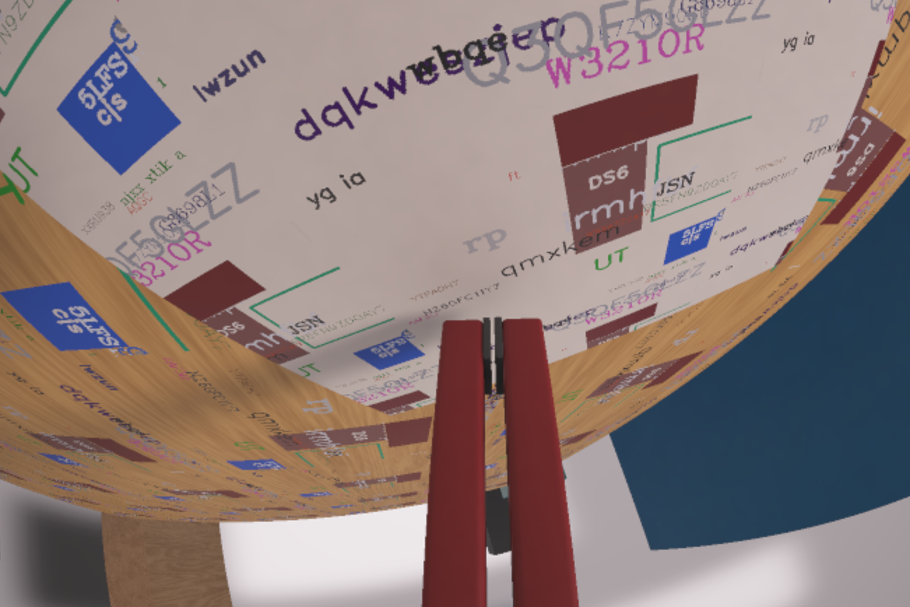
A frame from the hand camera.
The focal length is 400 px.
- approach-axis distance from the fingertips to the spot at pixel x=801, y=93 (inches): 0.4
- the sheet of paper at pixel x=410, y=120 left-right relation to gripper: left
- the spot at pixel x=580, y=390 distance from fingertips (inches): 5.9
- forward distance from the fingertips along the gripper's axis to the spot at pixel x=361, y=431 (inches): 1.1
